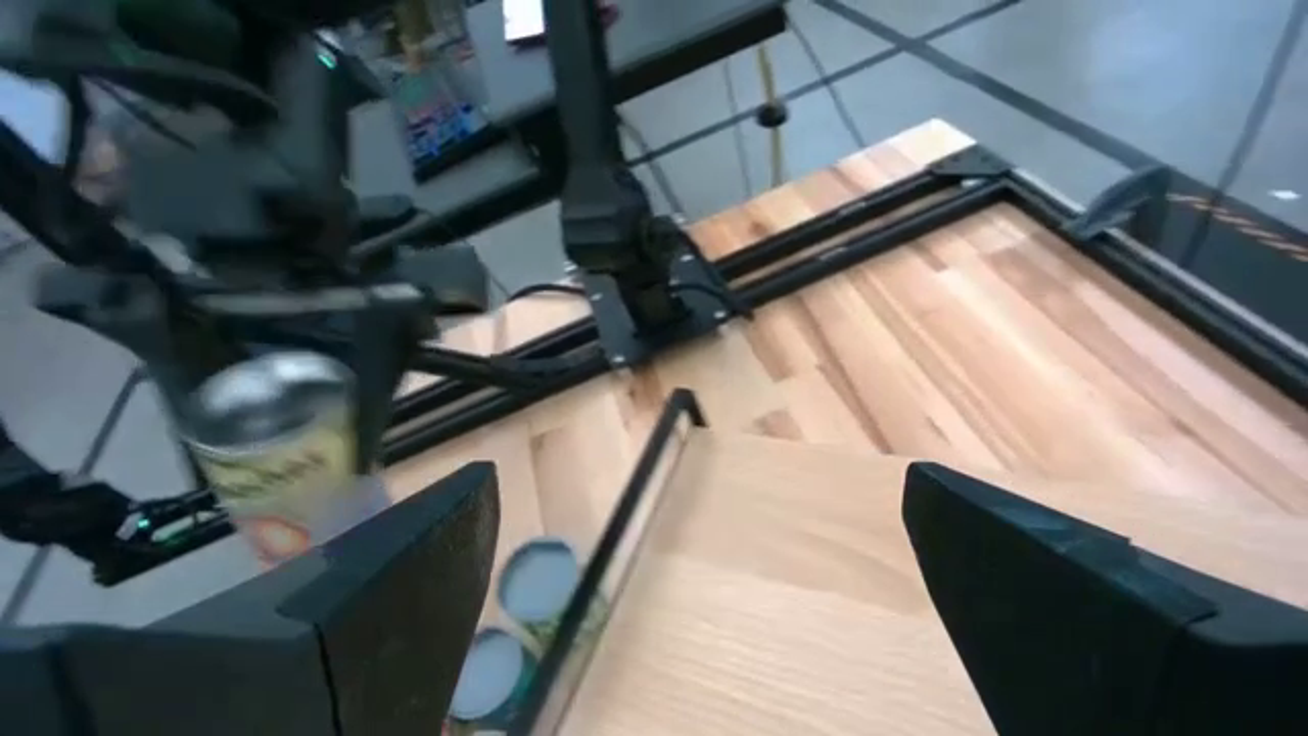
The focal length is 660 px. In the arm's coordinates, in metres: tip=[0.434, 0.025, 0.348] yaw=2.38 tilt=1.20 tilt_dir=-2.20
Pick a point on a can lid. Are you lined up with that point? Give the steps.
Can lid: at (542, 571)
Going straight down, the gripper lands: below the image
Gap right in the image: about -0.194 m
Gap up in the image: about 0.183 m
Image right, in the arm's axes = (cos(yaw), sin(yaw)) = (cos(2.38), sin(2.38)) = (-0.724, 0.690)
Image up, in the arm's axes = (-sin(yaw), cos(yaw)) = (-0.690, -0.724)
Move = gap right * image right + gap up * image up = -0.194 * (-0.724, 0.690) + 0.183 * (-0.690, -0.724) = (0.014, -0.266) m
Goal = tip + move = (0.434, 0.025) + (0.014, -0.266) = (0.448, -0.241) m
Distance to move = sqrt(0.014^2 + (-0.266)^2) = 0.266 m
Lined up (within 0.02 m)? 0.266 >= 0.02, so no
